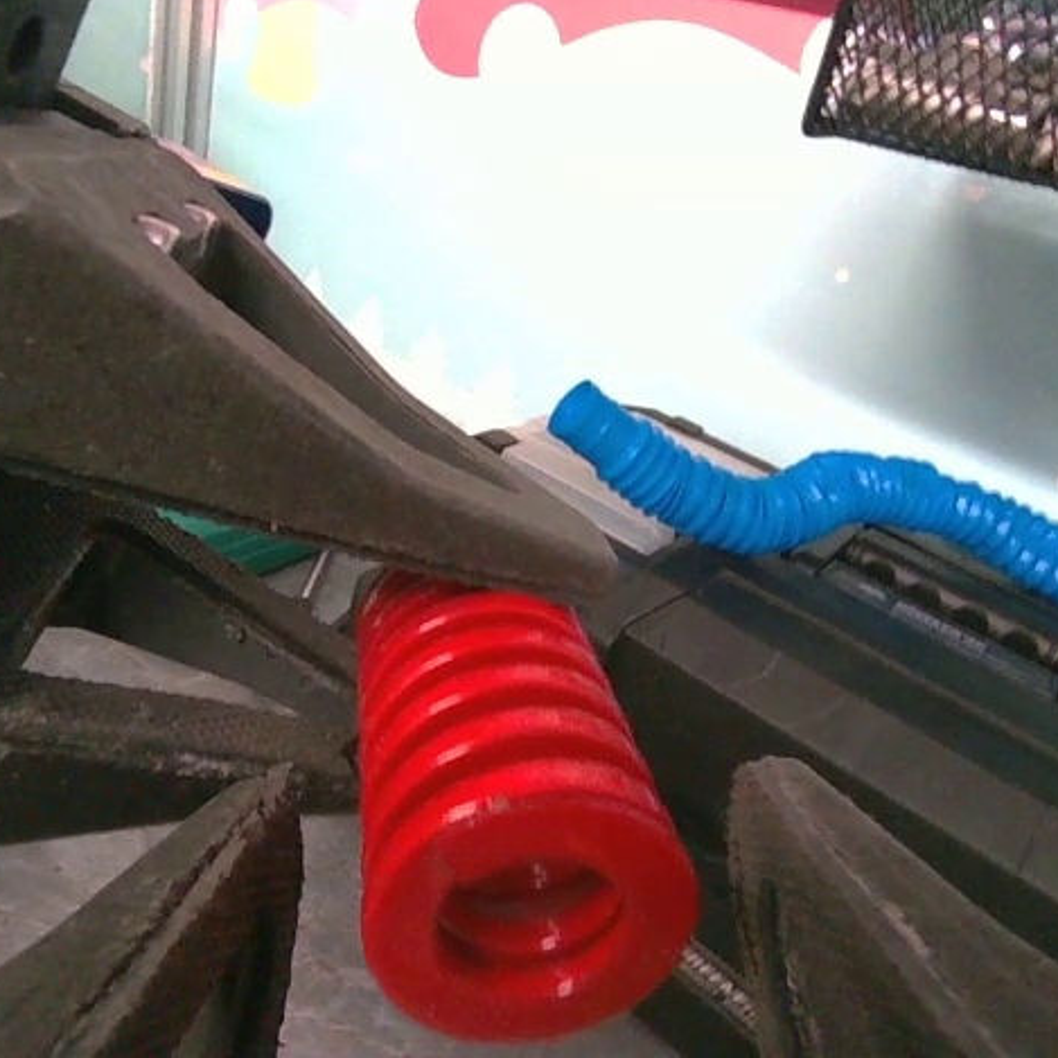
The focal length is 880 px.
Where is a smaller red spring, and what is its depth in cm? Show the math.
Location: (529, 901)
Opposite edges: (365, 808), (663, 805)
Apparent size = sqrt((663 - 365)**2 + (808 - 805)**2) = 298 px
Physical size ~ 2.8 cm
Depth = focal length * physical size / apparent size = 880 * 2.8 / 298 = 8.3 cm
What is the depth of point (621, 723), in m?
0.09
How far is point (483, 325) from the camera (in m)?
0.57
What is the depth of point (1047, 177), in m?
0.23
